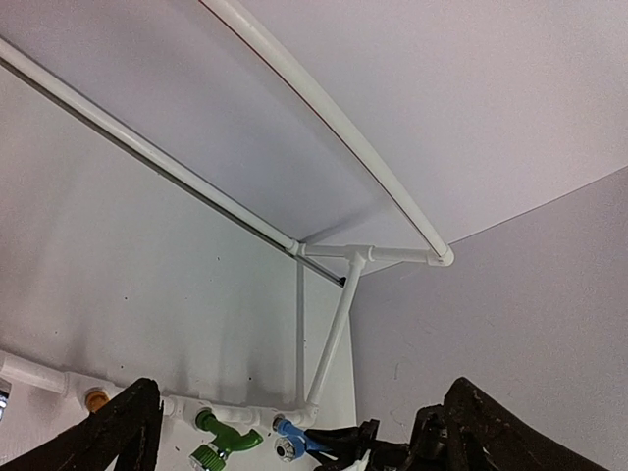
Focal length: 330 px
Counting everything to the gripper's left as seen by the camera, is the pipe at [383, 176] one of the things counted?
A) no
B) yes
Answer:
A
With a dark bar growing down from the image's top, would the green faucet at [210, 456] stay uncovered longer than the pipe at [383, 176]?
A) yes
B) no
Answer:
A
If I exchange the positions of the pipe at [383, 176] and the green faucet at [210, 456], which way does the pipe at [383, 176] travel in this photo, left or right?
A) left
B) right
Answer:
A
